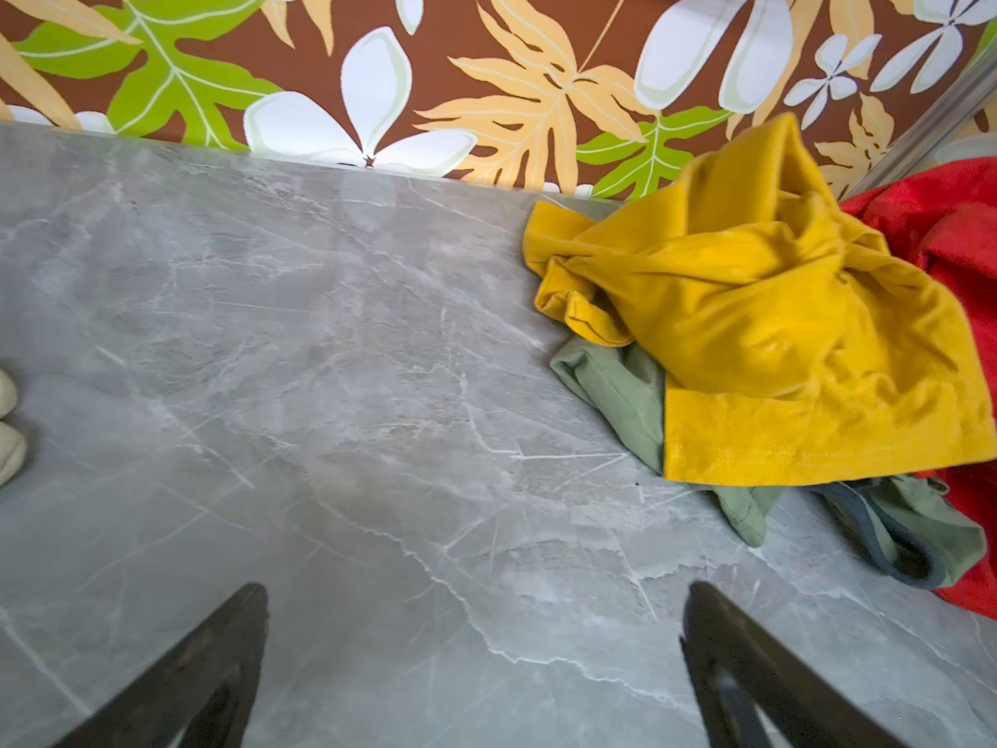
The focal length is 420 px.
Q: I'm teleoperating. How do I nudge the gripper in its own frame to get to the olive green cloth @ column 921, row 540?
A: In the end effector's own frame, reaching the olive green cloth @ column 921, row 540 takes a move of 29.1 cm to the right, 12.5 cm down and 13.1 cm forward.
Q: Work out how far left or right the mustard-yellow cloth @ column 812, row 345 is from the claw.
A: Centering the tool tip on the mustard-yellow cloth @ column 812, row 345 calls for a sideways translation of 19.5 cm to the right.
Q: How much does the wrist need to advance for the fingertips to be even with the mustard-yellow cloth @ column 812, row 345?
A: Along the tool axis, the mustard-yellow cloth @ column 812, row 345 sits beyond the tool tip by 15.6 cm.
